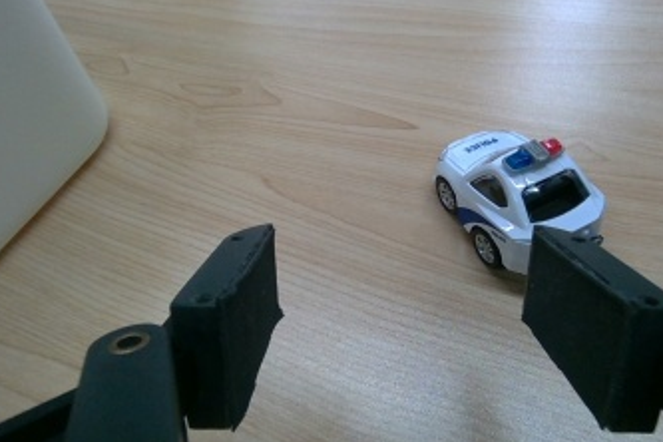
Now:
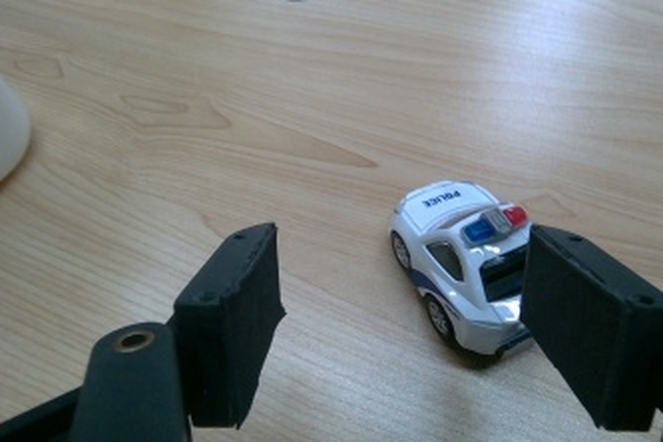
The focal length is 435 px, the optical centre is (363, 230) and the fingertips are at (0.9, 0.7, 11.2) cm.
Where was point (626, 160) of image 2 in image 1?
[655, 108]
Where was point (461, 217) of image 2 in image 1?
[501, 154]
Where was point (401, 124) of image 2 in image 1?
[436, 90]
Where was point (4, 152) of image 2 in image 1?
[88, 138]
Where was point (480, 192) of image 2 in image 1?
[516, 137]
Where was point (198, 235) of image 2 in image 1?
[261, 195]
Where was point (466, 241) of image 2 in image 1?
[508, 170]
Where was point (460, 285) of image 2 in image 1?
[504, 210]
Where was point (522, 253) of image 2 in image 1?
[560, 180]
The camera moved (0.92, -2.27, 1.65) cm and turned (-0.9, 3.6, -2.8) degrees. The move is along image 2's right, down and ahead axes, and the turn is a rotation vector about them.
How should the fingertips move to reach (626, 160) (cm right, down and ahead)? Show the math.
Match in image 1: (655, 108)
Lens distortion: small
With the camera's turn undone = (655, 108) rotated by (0.9, -3.6, 2.8) degrees = (623, 119)
Parallax in y = 119 - 160 = -41 px
Pixels from centre = 119 - 230 = -111 px
Depth = (focal length * move down - pixels from centre * move ahead) / parallax = (435 * (-2.27) - (-111) * 1.65) / (-41) = (-987.45 - (-183.15)) / (-41) = -804.3 / (-41) = 19.6 cm
Right of the camera ≈ 12.0 cm
Down from the camera ≈ -3.2 cm
From the fingertips = (right, down, depth) - fingertips = (12.0, -3.2, 19.6) - (0.9, 0.7, 11.2) = (11.1, -3.9, 8.4) cm
Would the fingertips close on that exact spot? no
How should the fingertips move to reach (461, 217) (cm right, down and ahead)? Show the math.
Match in image 1: (501, 154)
Lens distortion: small
With the camera's turn undone = (501, 154) rotated by (0.9, -3.6, 2.8) degrees = (475, 154)
Parallax in y = 154 - 217 = -63 px
Pixels from centre = 154 - 230 = -76 px
Depth = (focal length * move down - pixels from centre * move ahead) / parallax = (435 * (-2.27) - (-76) * 1.65) / (-63) = (-987.45 - (-125.4)) / (-63) = -862.05 / (-63) = 13.7 cm
Right of the camera = (x - centre x) * depth / focal length = (461 - 363) * 13.7 / 435 = 3.1 cm
Down from the camera = (y - centre y) * depth / focal length = (217 - 230) * 13.7 / 435 = -0.4 cm
From the fingertips = (right, down, depth) - fingertips = (3.1, -0.4, 13.7) - (0.9, 0.7, 11.2) = (2.2, -1.1, 2.5) cm
Would the fingertips close on that exact spot? no
